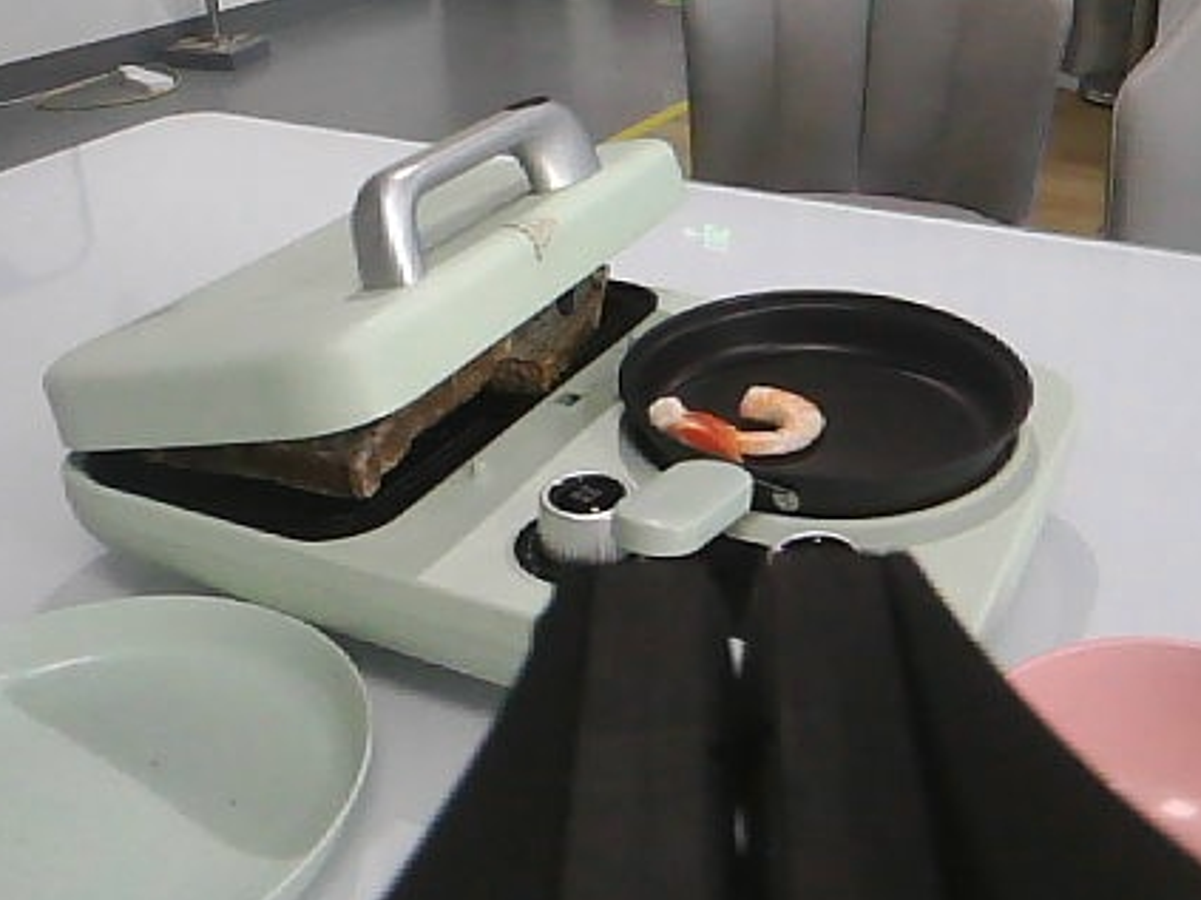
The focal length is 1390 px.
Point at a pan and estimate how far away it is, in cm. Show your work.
Location: (924, 398)
Endpoints: (619, 389), (1024, 418)
Apparent size = sqrt((1024 - 619)^2 + (418 - 389)^2) = 406 px
Physical size: about 15.6 cm
Distance from the camera = focal length * physical size / apparent size = 1390 * 15.6 / 406 = 53.4 cm
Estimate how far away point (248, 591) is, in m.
0.506
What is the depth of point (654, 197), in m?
0.614
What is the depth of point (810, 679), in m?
0.094
